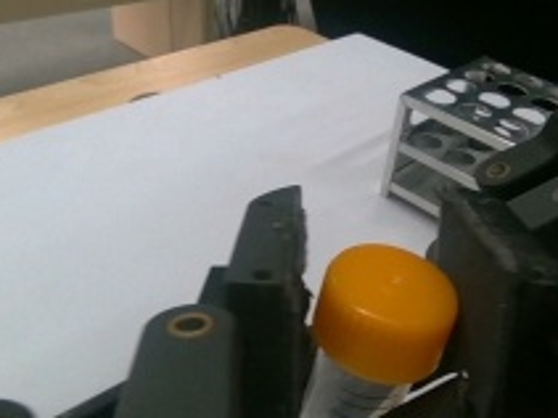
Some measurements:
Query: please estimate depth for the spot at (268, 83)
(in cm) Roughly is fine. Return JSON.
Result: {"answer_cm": 50}
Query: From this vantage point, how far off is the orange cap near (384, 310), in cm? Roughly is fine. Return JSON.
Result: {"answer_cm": 9}
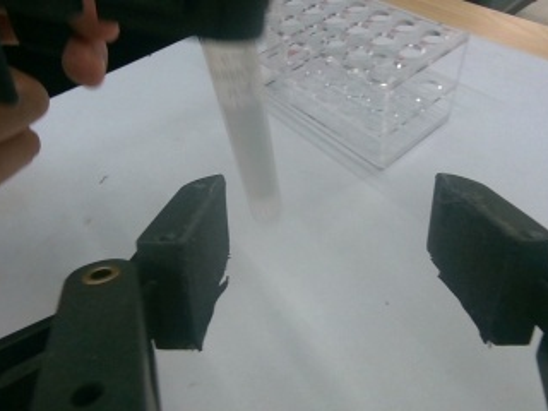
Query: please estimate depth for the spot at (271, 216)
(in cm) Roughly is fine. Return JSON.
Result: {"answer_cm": 26}
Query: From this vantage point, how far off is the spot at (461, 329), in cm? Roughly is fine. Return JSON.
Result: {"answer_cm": 19}
